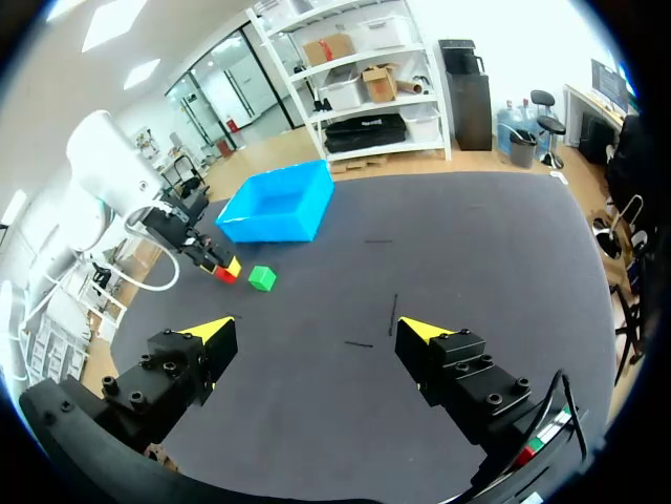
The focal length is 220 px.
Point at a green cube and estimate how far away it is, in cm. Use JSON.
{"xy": [262, 277], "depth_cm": 35.1}
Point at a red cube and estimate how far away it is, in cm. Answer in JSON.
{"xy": [224, 275], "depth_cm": 40.0}
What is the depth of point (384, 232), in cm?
35.4
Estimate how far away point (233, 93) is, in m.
3.13
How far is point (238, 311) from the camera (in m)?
0.36
